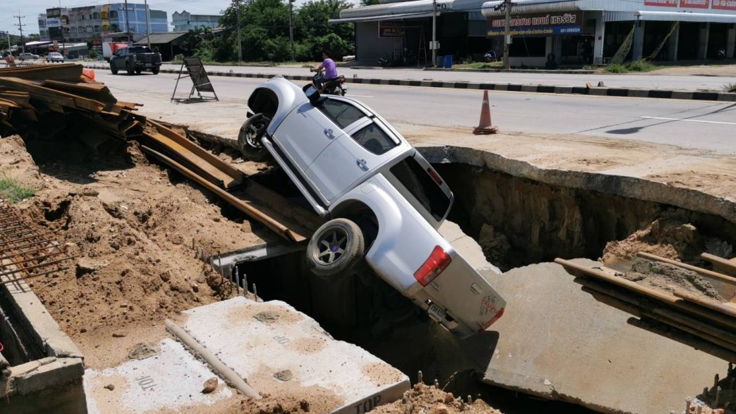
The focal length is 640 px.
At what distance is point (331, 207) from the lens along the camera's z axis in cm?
720

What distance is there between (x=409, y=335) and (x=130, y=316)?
151 inches

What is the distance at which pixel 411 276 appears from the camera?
5.89 m

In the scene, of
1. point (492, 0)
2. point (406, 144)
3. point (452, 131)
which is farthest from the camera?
point (492, 0)

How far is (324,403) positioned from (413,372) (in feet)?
11.1

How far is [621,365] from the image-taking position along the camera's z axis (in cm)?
592

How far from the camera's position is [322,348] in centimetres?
518

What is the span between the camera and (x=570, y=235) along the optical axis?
8116mm

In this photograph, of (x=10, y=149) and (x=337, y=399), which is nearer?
(x=337, y=399)

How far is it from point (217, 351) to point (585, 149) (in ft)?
20.4

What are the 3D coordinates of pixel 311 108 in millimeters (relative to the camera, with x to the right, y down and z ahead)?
(-743, -1298, 8415)

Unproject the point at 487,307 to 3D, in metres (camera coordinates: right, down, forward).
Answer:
(1.14, 0.96, 6.11)

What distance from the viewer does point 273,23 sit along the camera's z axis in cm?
5815

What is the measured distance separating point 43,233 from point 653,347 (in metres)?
5.93

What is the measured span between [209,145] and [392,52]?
3488 centimetres

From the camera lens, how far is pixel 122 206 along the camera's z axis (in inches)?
335

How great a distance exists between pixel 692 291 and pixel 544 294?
2.60 meters

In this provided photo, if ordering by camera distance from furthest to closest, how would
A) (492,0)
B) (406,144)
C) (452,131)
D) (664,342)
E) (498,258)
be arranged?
(492,0), (452,131), (498,258), (406,144), (664,342)

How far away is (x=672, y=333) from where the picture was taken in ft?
14.6

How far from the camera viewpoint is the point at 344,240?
6560 millimetres

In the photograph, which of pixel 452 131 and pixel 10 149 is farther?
pixel 452 131

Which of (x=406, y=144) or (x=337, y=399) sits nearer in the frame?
(x=337, y=399)

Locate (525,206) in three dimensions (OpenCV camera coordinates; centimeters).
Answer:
(214, -1, 871)
